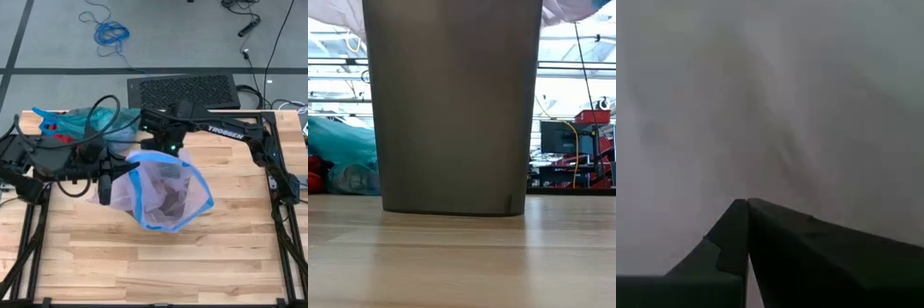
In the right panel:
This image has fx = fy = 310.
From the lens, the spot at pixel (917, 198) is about 29.1 centimetres away.
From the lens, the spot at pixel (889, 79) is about 28.2 centimetres away.
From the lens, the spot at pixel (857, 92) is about 28.0 centimetres away.
